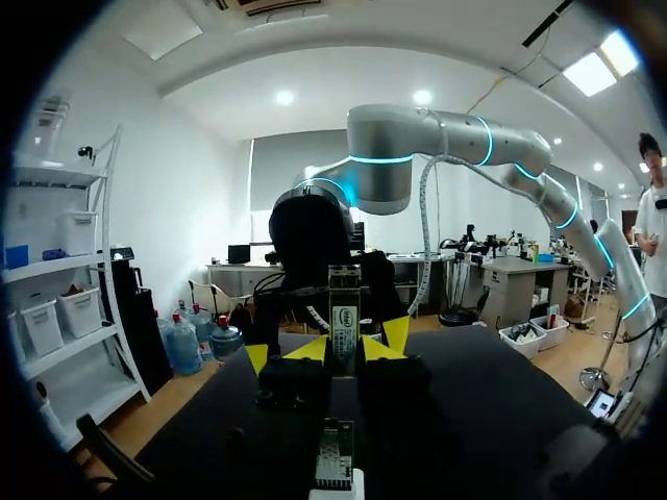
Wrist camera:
From the viewpoint of this shot, is the spot at pixel 436,266 under 4 ft away?
a: Yes
b: No
-> b
The spot at pixel 173,207 to the optical module @ 343,303, how far?
a: 4.1 ft
b: 8.1 ft
-> b
How far from the camera would you say the spot at pixel 190,117 is?
a: 20.0 ft
b: 5.6 ft
c: 8.5 ft
d: 13.1 ft
-> b
Check whether the spot at pixel 468,277 lies at a greater depth than the optical module @ 343,303.
a: No
b: Yes
-> b
Say the depth of the spot at pixel 217,283.
a: 8.5 ft
b: 4.2 ft
c: 16.9 ft
d: 33.6 ft
-> a
As seen in the photo, which lies farther from the camera: the spot at pixel 216,384 or the spot at pixel 173,207?
a: the spot at pixel 216,384
b: the spot at pixel 173,207
-> b
The spot at pixel 190,117 is how far from the spot at pixel 436,266?
a: 11.8 ft
b: 18.0 ft
-> a
